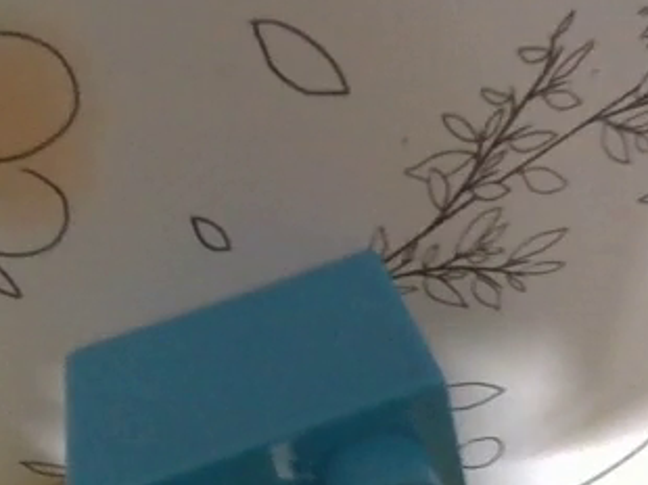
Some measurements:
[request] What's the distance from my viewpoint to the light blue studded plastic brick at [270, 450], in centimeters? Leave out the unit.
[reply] 6.3
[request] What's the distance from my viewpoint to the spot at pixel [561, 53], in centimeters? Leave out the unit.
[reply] 7.3
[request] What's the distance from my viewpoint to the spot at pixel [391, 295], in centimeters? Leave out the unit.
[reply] 7.4
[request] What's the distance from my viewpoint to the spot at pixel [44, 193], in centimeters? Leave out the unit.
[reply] 6.8
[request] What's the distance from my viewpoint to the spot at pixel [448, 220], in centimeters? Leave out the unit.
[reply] 8.0
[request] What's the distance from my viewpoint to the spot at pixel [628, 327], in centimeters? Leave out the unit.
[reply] 9.5
